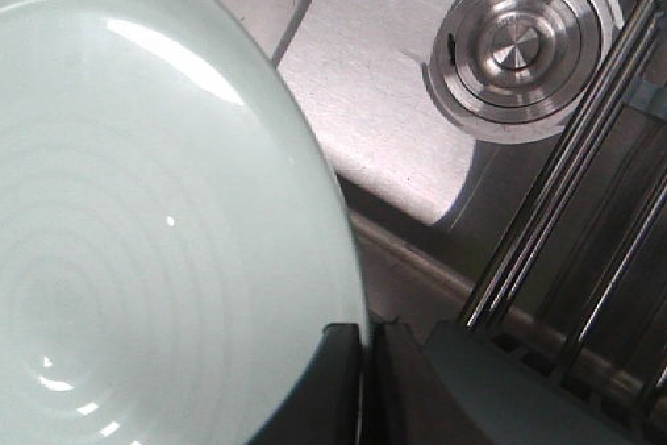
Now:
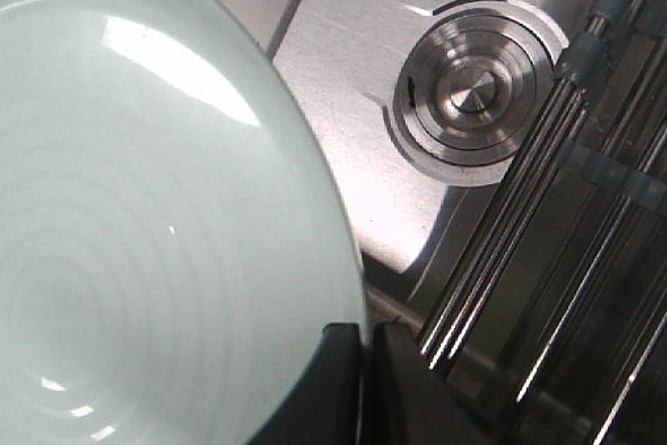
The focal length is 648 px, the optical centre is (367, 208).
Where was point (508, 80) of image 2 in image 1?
[552, 37]
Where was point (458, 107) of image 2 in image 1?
[500, 64]
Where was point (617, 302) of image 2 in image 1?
[664, 259]
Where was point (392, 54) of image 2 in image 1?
[432, 11]
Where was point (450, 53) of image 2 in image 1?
[493, 9]
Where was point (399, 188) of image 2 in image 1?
[438, 146]
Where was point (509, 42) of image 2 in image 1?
out of view
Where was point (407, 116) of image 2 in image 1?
[446, 74]
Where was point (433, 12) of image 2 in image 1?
out of view
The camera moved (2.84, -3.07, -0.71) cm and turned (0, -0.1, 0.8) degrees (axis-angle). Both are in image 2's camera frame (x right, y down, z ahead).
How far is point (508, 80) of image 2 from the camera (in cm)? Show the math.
Match in image 1: (552, 37)
Lens distortion: small
Corrected for the turn = (552, 37) rotated by (0, 0.1, -0.8) degrees = (551, 34)
Disparity in y = 34 - 80 = -46 px
Pixels from centre = 34 - 208 = -174 px
Depth = (focal length · move down - pixels from centre · move ahead) / disparity = (648 · (-3.07) - (-174) · (-0.71)) / (-46) = (-1989.36 - 123.54) / (-46) = -2112.9 / (-46) = 45.9 cm
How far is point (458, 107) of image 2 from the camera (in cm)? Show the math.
Match in image 1: (500, 64)
Lens distortion: small
Corrected for the turn = (500, 64) rotated by (0, 0.1, -0.8) degrees = (499, 62)
Disparity in y = 62 - 107 = -45 px
Pixels from centre = 62 - 208 = -146 px
Depth = (focal length · move down - pixels from centre · move ahead) / disparity = (648 · (-3.07) - (-146) · (-0.71)) / (-45) = (-1989.36 - 103.66) / (-45) = -2093.02 / (-45) = 46.5 cm
